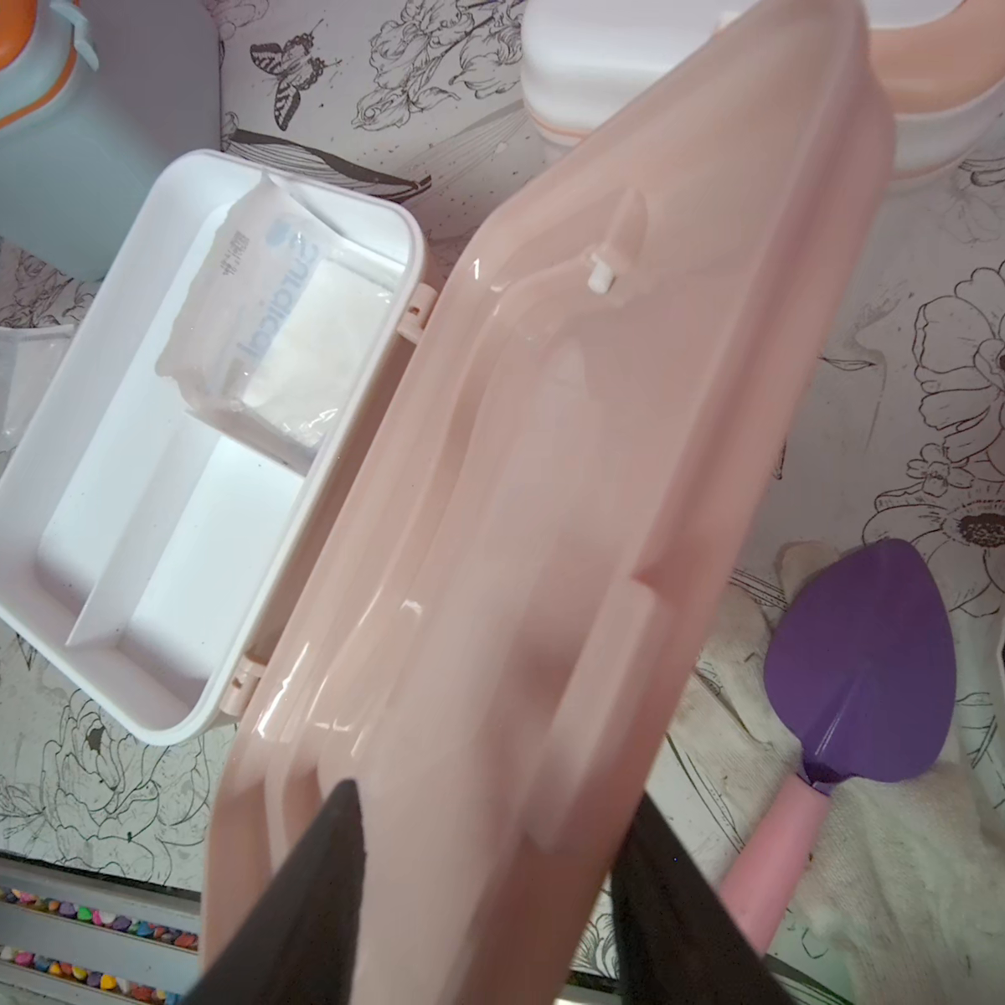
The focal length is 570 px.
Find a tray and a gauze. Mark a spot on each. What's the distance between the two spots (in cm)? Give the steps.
Tray: at (26, 487), depth ~ 26.4 cm
Gauze: at (277, 348), depth ~ 24.6 cm
Difference in the image plane ~ 13.6 cm
Depth difference = 26.4 - 24.6 = 1.8 cm
Straight-line distance = sqrt(difference in the image plane**2 + depth difference**2) = sqrt(13.6**2 + 1.8**2) = 13.7 cm
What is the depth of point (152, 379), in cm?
27.8
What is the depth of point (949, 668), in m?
0.24
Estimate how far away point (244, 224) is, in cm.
23.6
